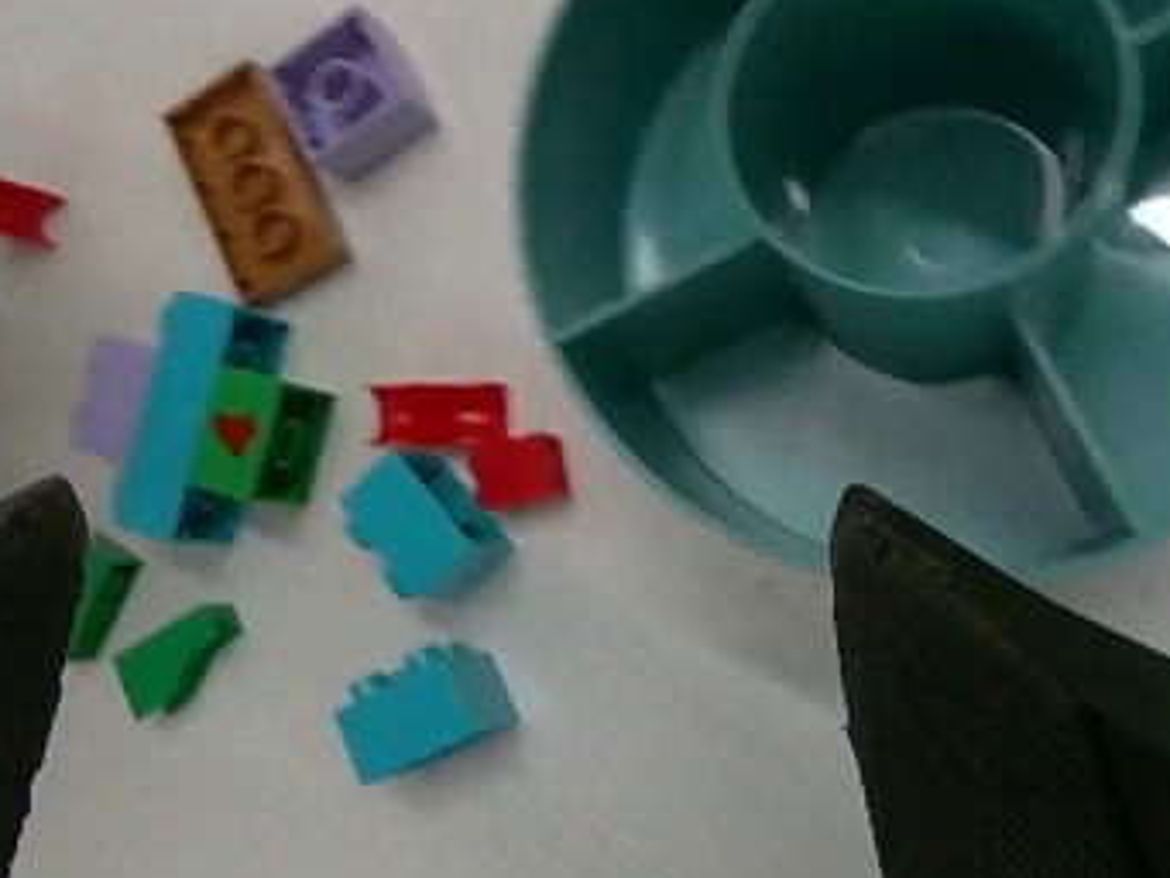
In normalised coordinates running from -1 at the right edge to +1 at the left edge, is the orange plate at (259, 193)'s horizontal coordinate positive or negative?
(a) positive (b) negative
a
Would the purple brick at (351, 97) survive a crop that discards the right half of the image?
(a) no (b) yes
b
